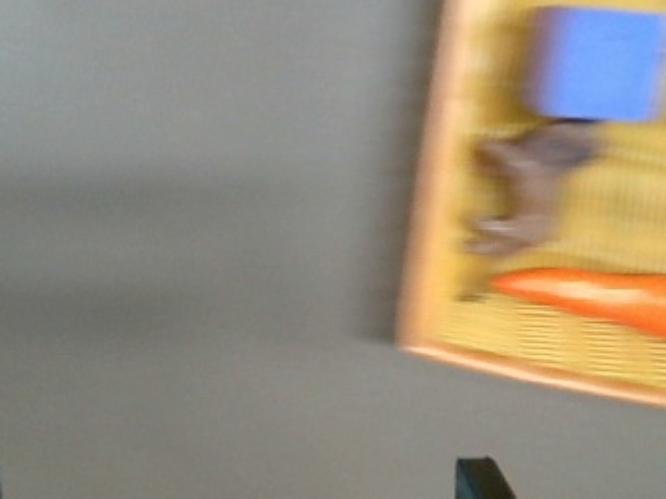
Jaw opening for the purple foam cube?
3 in.
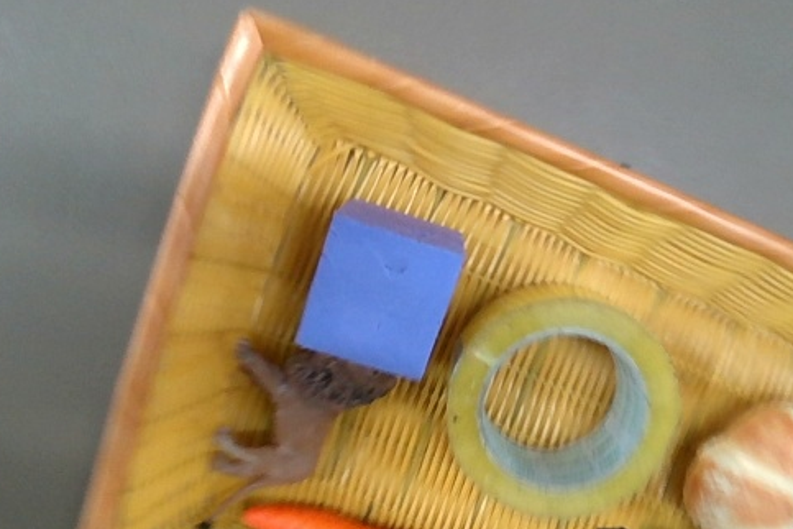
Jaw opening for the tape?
4 in.
